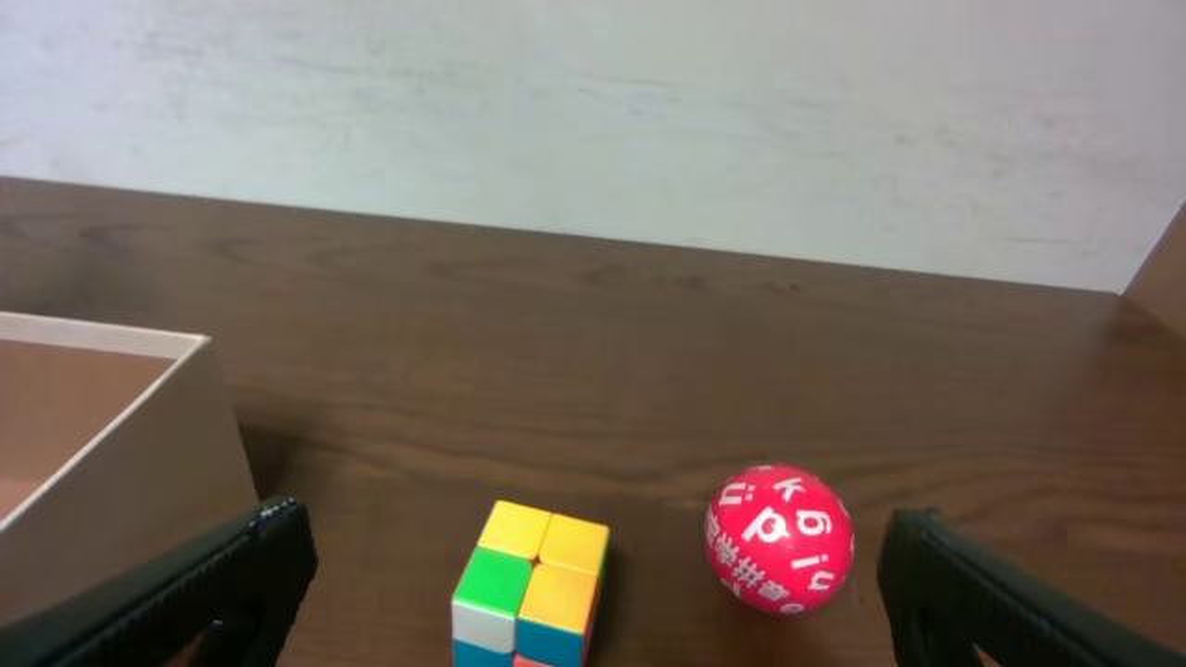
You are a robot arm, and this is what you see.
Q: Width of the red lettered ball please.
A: 0.059 metres
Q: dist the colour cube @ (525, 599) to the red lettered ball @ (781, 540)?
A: 0.104 metres
